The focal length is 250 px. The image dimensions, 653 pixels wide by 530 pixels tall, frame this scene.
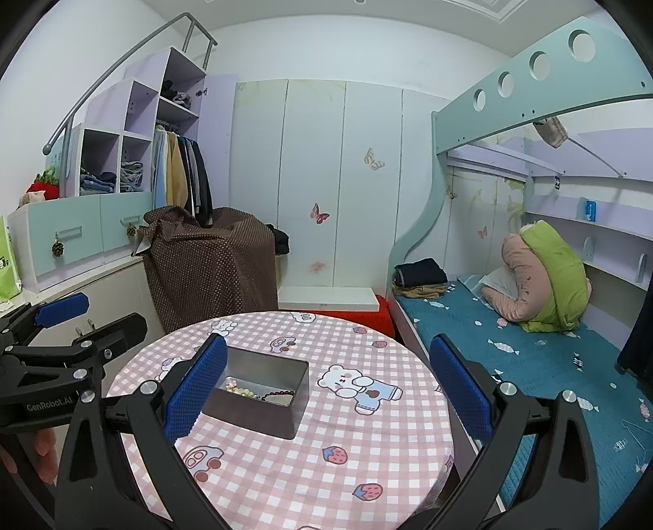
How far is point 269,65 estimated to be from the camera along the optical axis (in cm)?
134.3

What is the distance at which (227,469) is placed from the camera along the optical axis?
0.201 m

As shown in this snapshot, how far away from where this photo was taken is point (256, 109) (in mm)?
1436

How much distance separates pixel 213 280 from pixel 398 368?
0.774 m

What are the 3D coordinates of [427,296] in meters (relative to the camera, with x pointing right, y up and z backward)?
(0.606, -0.186, -1.420)

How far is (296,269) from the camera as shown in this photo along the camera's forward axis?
5.649 feet

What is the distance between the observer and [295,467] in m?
0.221

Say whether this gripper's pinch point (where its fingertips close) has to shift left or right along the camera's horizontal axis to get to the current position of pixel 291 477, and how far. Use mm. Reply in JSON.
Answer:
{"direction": "left", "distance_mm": 40}

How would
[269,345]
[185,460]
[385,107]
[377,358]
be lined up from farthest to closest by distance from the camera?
[385,107], [269,345], [377,358], [185,460]

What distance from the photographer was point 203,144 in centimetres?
140.8

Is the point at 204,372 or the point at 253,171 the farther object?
the point at 253,171

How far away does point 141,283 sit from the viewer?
2.974 feet

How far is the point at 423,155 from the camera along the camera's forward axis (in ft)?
4.928

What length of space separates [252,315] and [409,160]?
143.2 cm

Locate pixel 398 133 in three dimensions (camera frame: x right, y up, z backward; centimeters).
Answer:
(48.2, 87.9, -147.3)

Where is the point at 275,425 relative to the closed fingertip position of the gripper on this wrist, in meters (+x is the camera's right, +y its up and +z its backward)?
(-0.062, -0.156, -0.127)

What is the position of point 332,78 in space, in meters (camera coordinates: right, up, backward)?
(0.042, 1.286, -1.380)

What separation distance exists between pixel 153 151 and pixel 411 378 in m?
1.437

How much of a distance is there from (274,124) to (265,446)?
1710 millimetres

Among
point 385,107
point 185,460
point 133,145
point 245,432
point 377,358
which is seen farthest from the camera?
point 385,107

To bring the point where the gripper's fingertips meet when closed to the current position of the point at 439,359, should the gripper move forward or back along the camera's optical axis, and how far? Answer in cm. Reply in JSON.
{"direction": "back", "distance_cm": 3.2}

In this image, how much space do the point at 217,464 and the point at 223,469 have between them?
0.011m

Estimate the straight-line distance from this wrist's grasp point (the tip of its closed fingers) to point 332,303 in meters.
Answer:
1.358

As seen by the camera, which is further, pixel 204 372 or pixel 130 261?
pixel 130 261

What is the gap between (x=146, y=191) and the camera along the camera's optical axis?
100.7 centimetres

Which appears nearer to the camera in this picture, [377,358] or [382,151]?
[377,358]

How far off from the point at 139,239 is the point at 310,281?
1.134 meters
